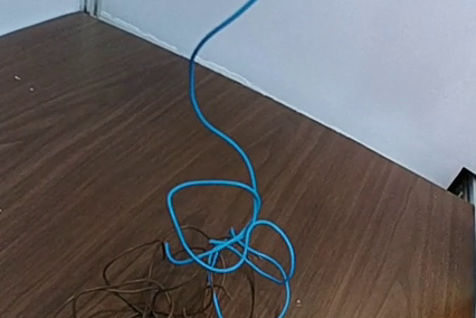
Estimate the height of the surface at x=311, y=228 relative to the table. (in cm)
0.0 centimetres

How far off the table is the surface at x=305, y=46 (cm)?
6.7 centimetres

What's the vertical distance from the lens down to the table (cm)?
24.3 centimetres

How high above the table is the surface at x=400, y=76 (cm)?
8.6 centimetres

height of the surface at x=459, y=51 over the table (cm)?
15.6 centimetres

